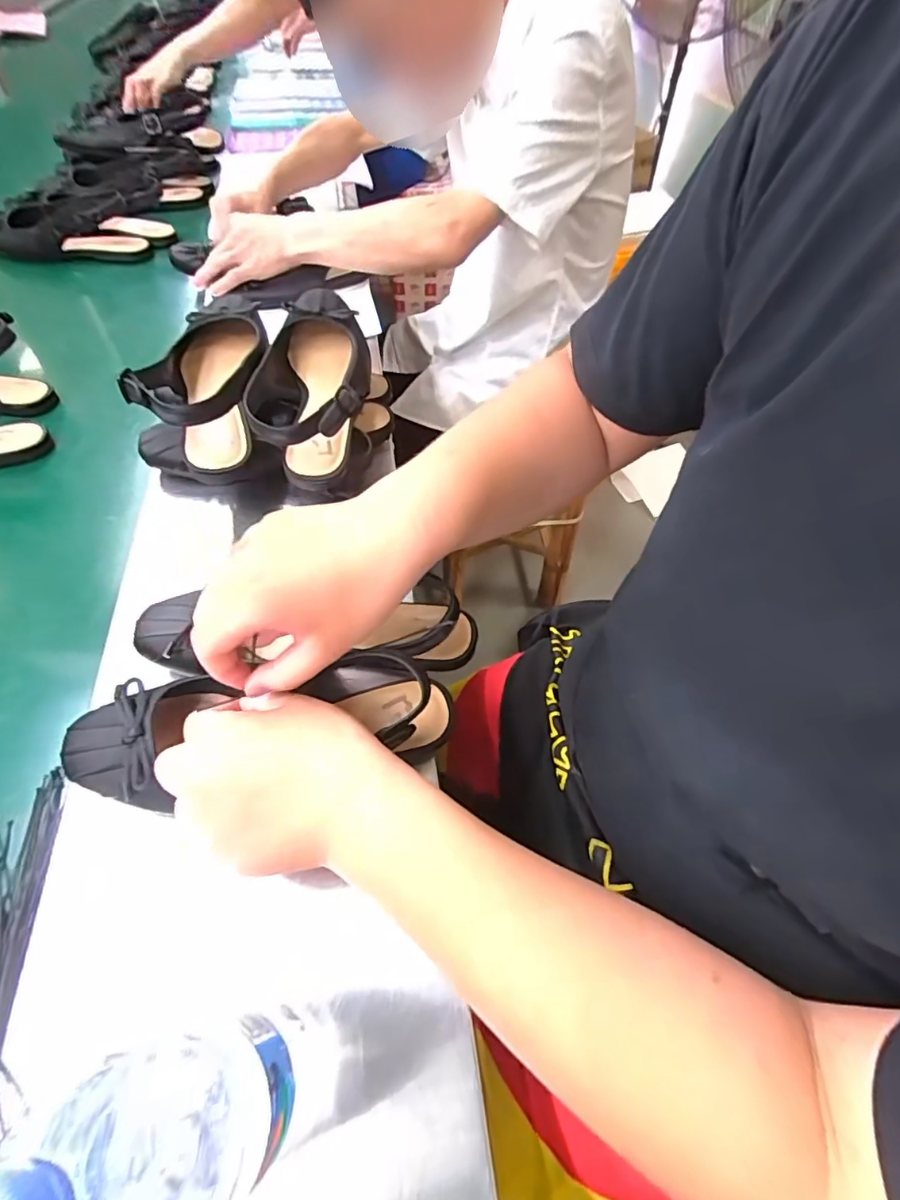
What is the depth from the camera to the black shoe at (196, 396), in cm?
49.6
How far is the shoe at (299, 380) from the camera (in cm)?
52.5
